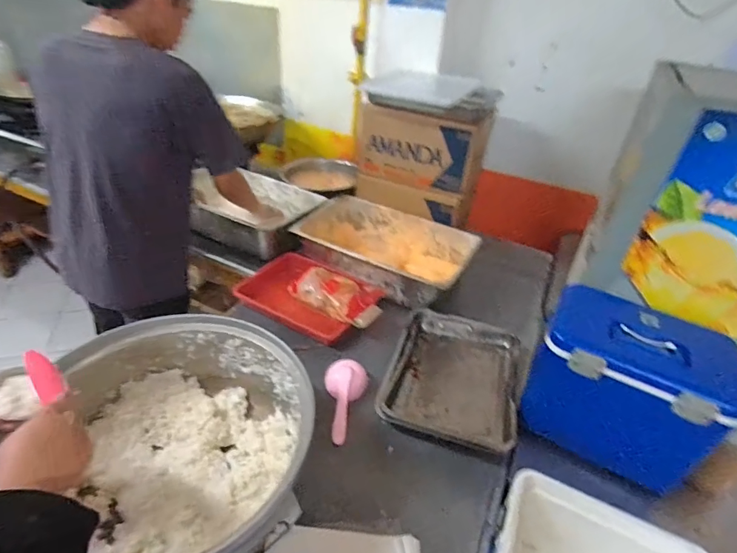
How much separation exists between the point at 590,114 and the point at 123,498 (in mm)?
1943

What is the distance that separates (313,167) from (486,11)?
2.823ft

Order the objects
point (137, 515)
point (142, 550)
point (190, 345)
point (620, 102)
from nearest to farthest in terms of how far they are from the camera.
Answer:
point (142, 550) → point (137, 515) → point (190, 345) → point (620, 102)

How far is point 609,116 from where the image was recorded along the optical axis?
5.424 ft

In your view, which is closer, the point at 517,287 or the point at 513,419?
the point at 513,419

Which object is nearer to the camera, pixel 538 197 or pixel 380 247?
pixel 380 247

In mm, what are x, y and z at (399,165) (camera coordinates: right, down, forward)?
(98, -356, 1369)

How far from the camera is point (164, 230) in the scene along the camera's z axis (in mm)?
1173

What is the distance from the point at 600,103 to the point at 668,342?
1.259 m

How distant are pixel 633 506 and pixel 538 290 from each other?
66.2 cm

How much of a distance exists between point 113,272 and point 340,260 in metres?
0.606

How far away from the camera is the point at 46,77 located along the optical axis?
3.074 ft

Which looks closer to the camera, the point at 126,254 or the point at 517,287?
the point at 126,254

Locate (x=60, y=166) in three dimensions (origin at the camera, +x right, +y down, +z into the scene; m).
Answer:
(-0.730, -0.261, 1.010)

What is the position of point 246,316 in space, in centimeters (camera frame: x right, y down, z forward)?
(-33.3, 11.0, 116.0)

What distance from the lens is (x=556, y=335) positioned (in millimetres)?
783

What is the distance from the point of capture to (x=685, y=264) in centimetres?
80.9

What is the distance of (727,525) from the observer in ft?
2.316

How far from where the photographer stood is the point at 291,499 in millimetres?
610

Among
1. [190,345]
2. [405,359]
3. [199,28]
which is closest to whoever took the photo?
[190,345]

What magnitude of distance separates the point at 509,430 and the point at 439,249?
0.698m

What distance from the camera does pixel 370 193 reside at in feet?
4.790

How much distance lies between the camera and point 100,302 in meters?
1.166
